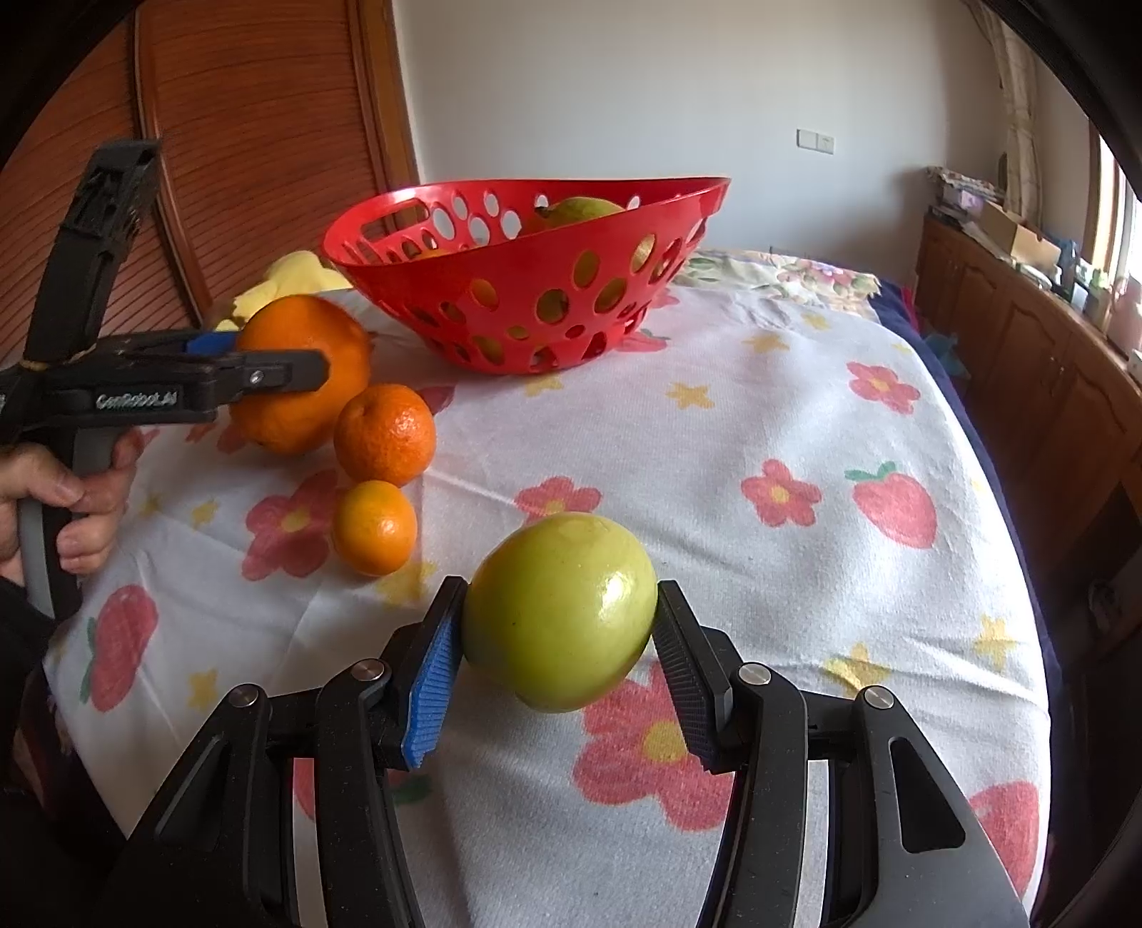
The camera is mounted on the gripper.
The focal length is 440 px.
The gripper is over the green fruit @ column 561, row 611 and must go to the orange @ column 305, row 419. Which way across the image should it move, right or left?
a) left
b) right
a)
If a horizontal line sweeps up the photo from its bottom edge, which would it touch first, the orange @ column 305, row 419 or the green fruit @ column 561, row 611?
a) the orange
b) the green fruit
b)
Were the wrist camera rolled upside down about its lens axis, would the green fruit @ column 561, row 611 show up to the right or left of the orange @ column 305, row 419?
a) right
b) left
b)
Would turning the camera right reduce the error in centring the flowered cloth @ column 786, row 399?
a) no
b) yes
b)
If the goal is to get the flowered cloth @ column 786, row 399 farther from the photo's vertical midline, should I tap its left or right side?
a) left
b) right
a)
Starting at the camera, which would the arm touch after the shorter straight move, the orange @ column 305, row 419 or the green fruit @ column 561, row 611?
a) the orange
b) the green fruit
b)
